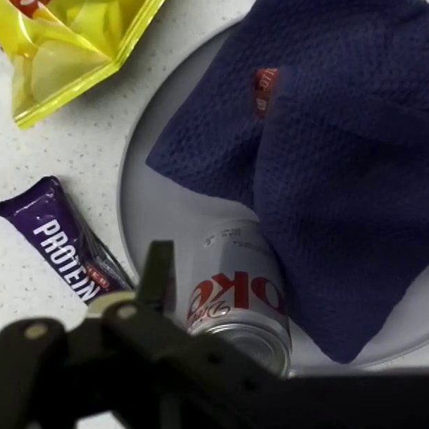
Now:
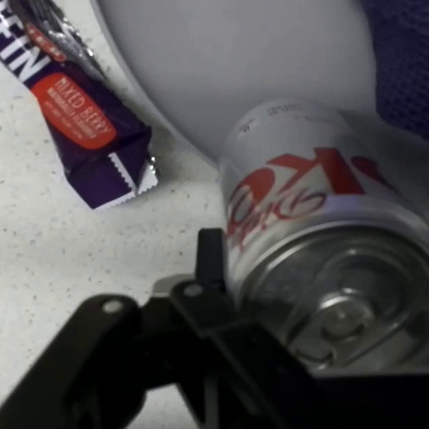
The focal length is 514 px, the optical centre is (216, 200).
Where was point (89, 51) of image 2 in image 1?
[122, 269]
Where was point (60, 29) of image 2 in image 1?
[105, 257]
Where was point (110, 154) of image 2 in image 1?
hidden
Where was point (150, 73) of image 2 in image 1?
hidden
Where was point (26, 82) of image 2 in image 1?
[85, 301]
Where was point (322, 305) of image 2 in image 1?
out of view
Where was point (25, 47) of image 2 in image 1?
[86, 283]
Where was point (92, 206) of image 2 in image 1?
hidden
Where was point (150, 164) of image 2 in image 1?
hidden
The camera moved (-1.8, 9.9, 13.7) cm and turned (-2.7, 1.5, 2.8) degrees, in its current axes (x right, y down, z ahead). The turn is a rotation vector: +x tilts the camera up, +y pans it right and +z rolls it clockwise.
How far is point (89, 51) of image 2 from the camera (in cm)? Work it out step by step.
Match in image 1: (122, 269)
Lens distortion: small
Without the rotation = (122, 269) rotated by (2.7, -1.5, -2.8) degrees = (111, 250)
Shift in y = 250 − 51 = 199 px
Pixels from centre = 250 − 200 = 50 px
Depth = (focal length × move down − pixels from centre × move ahead) ÷ shift = (514 × 9.9 − 50 × 13.7) ÷ 199 = (5088.6 − 685) ÷ 199 = 4403.6 ÷ 199 = 22.1 cm
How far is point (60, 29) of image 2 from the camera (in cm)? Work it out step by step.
Match in image 1: (105, 257)
Lens distortion: small
Without the rotation = (105, 257) rotated by (2.7, -1.5, -2.8) degrees = (94, 239)
Shift in y = 239 − 29 = 210 px
Pixels from centre = 239 − 200 = 39 px
Depth = (focal length × move down − pixels from centre × move ahead) ÷ shift = (514 × 9.9 − 39 × 13.7) ÷ 210 = (5088.6 − 534.3) ÷ 210 = 4554.3 ÷ 210 = 21.7 cm
